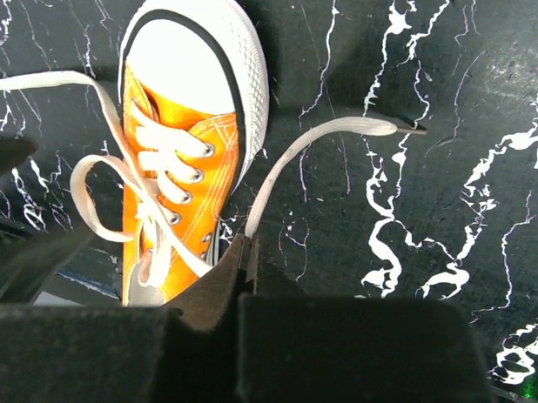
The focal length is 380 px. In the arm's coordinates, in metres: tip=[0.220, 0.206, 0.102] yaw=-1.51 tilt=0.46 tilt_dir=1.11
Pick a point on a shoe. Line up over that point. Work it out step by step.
Shoe: at (189, 137)
Where the gripper would land: (318, 138)
Error right in the image ≈ -0.053 m
Error up in the image ≈ 0.014 m
Image right, in the arm's axes = (cos(yaw), sin(yaw)) = (cos(-1.51), sin(-1.51)) = (0.061, -0.998)
Image up, in the arm's axes = (-sin(yaw), cos(yaw)) = (0.998, 0.061)
Move = error right × image right + error up × image up = -0.053 × (0.061, -0.998) + 0.014 × (0.998, 0.061) = (0.011, 0.054) m
Target = tip + move = (0.220, 0.206) + (0.011, 0.054) = (0.231, 0.260) m
Distance to move = √(0.011² + 0.054²) = 0.055 m
Lined up to begin with (within 0.02 m)? 0.055 ≥ 0.02, so no
